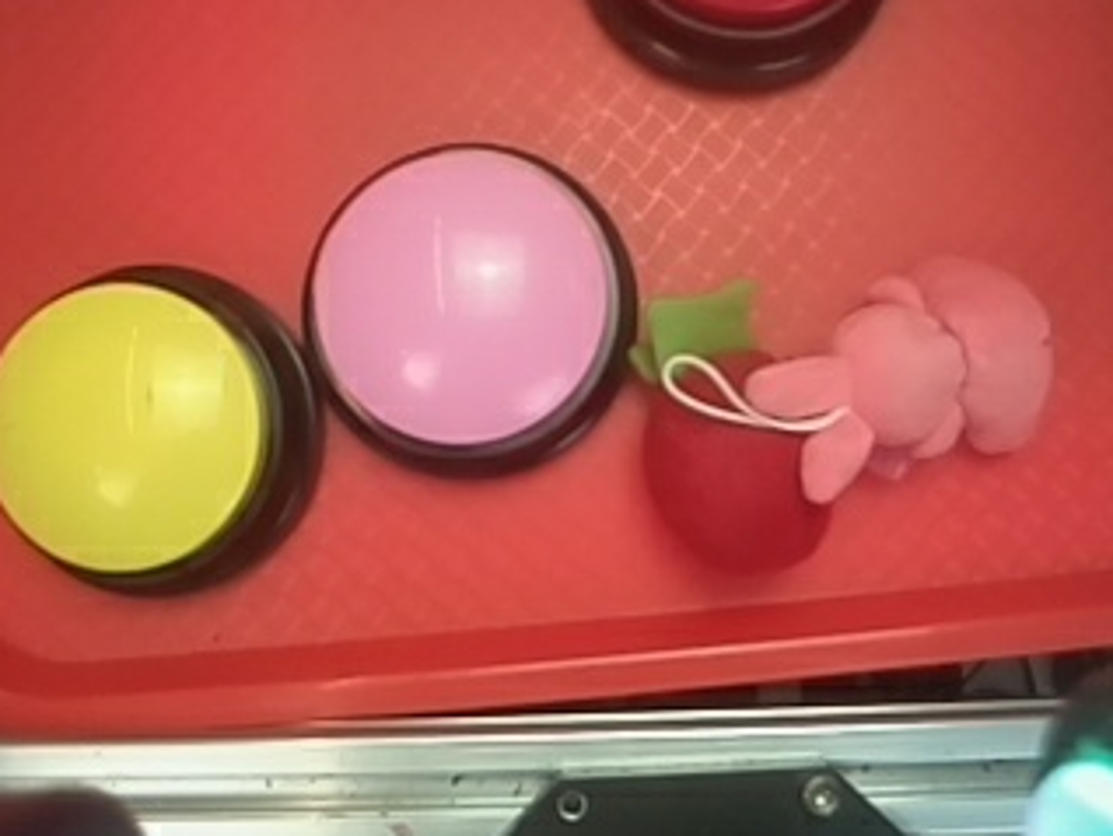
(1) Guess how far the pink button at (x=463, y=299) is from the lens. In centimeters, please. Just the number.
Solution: 27.6
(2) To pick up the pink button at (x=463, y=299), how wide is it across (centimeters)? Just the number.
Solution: 8.1
